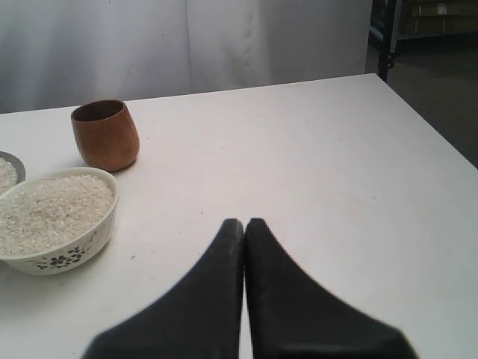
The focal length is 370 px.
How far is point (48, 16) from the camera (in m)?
0.790
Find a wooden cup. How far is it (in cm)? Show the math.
Location: (105, 135)
Edges: (77, 144), (136, 128)
Apparent span = √((136 − 77)² + (144 − 128)²) = 61 px
True span ≈ 7.1 cm
Distance from the camera = focal length × true span / apparent span = 370 × 7.1 / 61 = 43.1 cm
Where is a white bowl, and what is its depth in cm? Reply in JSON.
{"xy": [89, 238], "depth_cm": 31.3}
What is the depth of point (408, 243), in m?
0.340
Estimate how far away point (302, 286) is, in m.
0.076
